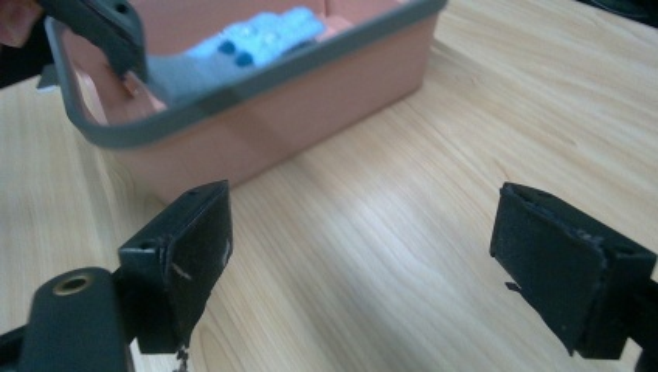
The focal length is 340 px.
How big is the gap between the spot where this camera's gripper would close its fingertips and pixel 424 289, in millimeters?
111

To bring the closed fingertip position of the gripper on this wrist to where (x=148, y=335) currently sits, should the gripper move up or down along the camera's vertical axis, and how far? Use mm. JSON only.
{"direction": "down", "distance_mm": 22}

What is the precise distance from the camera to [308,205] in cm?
23.9

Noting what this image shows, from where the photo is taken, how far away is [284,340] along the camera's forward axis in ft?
0.614

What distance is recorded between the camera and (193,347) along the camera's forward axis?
0.189 metres

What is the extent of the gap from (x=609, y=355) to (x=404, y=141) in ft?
0.700

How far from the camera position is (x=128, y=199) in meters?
0.258

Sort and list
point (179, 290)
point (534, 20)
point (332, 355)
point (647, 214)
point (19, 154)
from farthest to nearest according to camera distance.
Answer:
point (534, 20) → point (19, 154) → point (647, 214) → point (332, 355) → point (179, 290)

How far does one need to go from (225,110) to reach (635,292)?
0.187 metres

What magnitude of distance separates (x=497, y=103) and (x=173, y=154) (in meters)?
0.255

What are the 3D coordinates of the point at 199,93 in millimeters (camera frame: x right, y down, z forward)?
(-70, -50, 182)

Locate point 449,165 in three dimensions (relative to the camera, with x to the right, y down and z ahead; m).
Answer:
(0.089, -0.015, 0.249)

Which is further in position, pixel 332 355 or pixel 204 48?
pixel 204 48

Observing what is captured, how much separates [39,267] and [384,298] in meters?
0.233

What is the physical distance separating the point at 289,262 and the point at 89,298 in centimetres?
16.3

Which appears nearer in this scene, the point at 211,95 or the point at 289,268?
the point at 211,95

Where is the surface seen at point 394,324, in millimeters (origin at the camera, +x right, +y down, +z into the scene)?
(37, 77, 187)

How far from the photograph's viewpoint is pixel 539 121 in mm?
267

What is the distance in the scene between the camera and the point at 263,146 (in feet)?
0.778

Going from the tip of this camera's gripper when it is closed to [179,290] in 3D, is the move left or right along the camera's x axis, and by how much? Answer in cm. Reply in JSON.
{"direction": "left", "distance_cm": 3.8}

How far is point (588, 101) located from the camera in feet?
0.903

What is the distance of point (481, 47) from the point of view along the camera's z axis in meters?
0.334

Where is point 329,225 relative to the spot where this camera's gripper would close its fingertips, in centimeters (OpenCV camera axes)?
(-0.8, 2.0, 11.6)

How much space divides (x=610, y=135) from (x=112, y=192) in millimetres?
384

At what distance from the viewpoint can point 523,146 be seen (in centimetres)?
25.4

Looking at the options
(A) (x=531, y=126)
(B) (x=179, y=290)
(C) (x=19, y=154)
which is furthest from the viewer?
(C) (x=19, y=154)

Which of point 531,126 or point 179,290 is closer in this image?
point 179,290
